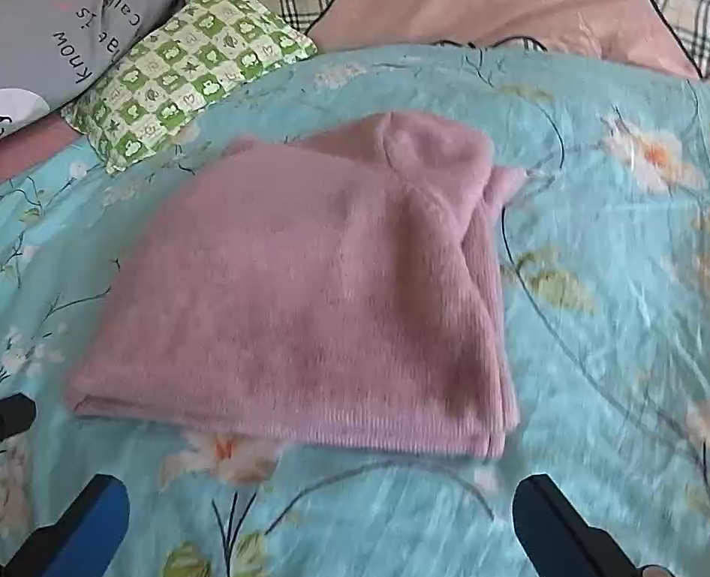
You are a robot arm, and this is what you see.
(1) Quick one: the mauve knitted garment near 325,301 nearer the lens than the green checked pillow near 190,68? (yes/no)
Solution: Yes.
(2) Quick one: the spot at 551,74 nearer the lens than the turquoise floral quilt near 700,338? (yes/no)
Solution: No.
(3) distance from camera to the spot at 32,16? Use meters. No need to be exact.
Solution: Roughly 0.46 meters from the viewpoint.
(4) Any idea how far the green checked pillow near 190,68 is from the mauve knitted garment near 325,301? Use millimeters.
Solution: Straight line: 567 millimeters.
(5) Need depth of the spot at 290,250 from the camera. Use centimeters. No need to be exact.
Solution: Depth: 24 centimeters.
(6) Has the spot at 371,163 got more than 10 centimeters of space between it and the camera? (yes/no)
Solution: Yes.
